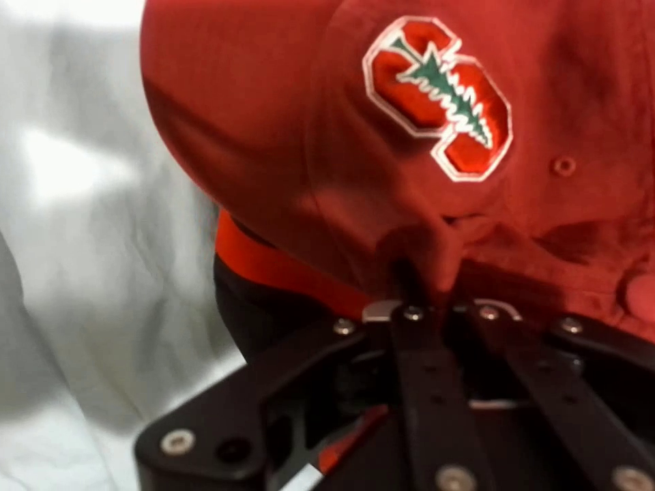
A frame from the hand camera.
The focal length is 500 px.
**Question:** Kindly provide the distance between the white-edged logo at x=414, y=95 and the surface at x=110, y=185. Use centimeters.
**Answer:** approximately 17.6 centimeters

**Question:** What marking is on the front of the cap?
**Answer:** It has a red letter S outlined in white with a green tree across it.

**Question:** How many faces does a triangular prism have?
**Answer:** Five faces

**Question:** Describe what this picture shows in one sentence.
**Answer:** A black robotic gripper is at a red baseball cap with an embroidered S and tree logo, with white fabric on the left and something black and orange-red beneath the cap.

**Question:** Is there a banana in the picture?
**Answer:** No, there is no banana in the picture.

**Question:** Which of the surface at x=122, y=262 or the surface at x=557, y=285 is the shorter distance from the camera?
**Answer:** the surface at x=557, y=285

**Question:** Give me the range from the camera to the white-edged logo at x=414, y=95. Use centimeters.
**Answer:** approximately 14.7 centimeters

